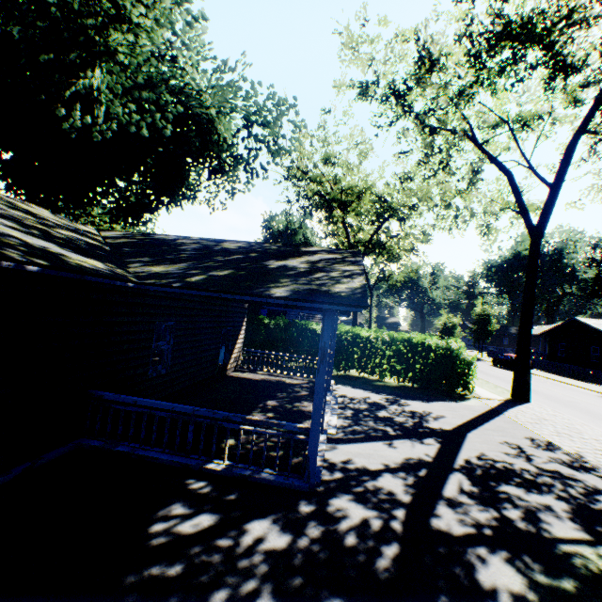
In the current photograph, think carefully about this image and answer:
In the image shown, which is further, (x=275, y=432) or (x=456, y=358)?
(x=456, y=358)

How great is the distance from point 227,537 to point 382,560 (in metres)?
2.23

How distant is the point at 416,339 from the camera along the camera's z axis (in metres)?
17.4

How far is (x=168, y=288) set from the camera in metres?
5.74

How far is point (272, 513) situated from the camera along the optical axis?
499cm

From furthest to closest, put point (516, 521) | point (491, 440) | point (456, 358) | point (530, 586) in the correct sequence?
point (456, 358)
point (491, 440)
point (516, 521)
point (530, 586)

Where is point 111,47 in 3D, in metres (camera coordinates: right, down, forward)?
(-6.86, -9.17, 10.89)

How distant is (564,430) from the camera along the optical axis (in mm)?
11578

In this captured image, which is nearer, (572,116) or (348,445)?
(348,445)

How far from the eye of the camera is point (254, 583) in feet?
12.0

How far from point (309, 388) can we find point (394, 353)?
607 centimetres

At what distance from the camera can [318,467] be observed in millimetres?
6273

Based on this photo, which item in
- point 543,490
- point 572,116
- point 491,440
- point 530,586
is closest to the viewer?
point 530,586

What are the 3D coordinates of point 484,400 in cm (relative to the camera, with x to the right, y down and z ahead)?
(955, 515, 1563)

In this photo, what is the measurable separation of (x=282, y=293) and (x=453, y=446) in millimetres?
7326

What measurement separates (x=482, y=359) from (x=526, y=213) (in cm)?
3101

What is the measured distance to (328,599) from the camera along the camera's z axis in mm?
3566

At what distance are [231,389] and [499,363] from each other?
112ft

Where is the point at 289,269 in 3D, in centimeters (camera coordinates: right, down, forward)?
(-29, -78, 741)

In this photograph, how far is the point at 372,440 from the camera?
8555 millimetres

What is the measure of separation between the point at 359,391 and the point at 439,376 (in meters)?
4.84

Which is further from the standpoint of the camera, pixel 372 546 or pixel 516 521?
pixel 516 521

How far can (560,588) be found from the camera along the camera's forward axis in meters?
4.11
